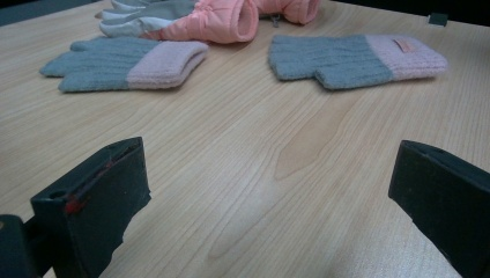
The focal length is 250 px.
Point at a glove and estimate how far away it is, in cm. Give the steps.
Position in the image: (106, 64)
Endpoints: (46, 64), (198, 64)
Span in pixels = 198 − 46 = 152 px
Physical span ≈ 15.6 cm
Depth = focal length × physical span ÷ span in pixels = 250 × 15.6 ÷ 152 = 25.7 cm
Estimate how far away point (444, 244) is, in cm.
6.9
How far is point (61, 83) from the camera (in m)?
0.230
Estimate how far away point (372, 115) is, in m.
0.198
